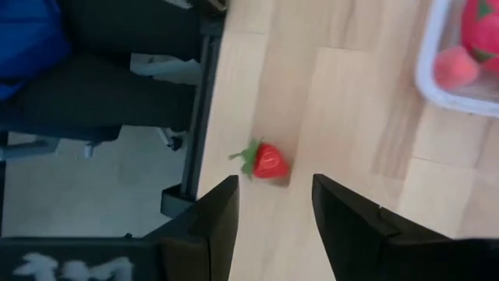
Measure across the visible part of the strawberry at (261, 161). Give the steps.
True span ≈ 3.3 cm
Opposite edges: (248, 175), (275, 148)
Span in pixels = √((275 − 248)² + (175 − 148)²) = 38 px
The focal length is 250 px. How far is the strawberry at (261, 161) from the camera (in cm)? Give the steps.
Distance = focal length × true span / span in pixels = 250 × 3.3 / 38 = 21.7 cm
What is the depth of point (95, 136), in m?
0.674
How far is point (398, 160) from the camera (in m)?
0.210
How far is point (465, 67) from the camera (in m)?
0.165
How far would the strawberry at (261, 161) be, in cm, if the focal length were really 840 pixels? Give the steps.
Distance = focal length × true span / span in pixels = 840 × 3.3 / 38 = 72.9 cm
